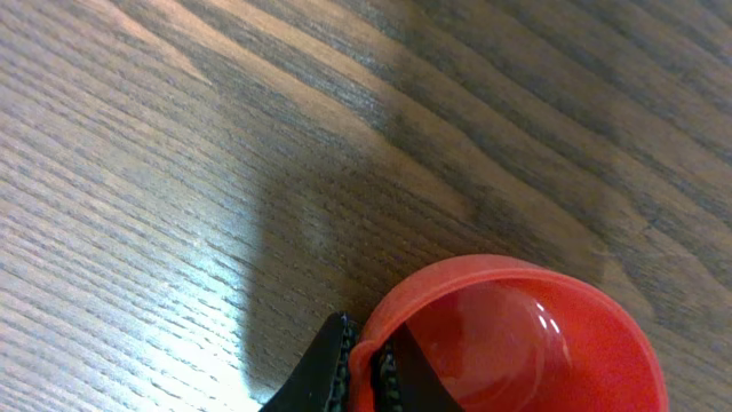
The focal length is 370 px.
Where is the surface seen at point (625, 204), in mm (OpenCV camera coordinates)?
(70, -1, 101)

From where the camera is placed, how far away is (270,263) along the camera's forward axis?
100 mm

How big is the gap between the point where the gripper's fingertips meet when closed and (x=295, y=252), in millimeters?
29

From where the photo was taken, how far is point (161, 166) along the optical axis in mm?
96

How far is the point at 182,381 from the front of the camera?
102 millimetres

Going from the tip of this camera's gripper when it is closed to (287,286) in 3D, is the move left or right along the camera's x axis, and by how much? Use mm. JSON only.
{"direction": "left", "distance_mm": 21}

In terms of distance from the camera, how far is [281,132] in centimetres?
9.6

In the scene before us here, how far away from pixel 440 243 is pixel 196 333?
2.79 inches

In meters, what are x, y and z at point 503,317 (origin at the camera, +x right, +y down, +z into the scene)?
(0.036, 0.030, 0.099)

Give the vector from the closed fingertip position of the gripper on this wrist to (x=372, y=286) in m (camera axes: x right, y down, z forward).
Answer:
(0.002, -0.012, 0.006)

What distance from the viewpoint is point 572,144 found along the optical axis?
3.89 inches

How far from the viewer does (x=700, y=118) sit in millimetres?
99

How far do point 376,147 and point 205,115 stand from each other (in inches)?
1.77

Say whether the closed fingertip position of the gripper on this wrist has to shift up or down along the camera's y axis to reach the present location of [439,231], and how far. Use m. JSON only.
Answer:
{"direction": "up", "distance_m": 0.027}

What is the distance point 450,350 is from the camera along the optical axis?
10.1cm

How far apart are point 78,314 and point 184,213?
0.04m

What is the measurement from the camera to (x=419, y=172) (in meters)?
0.10

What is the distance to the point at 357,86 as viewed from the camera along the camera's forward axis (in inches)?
3.77

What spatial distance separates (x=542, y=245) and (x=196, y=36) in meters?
0.11

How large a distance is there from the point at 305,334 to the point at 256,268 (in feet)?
0.07

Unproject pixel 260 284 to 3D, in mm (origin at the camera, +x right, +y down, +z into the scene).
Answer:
(-30, 21, 100)

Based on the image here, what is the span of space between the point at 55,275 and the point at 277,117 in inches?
2.87
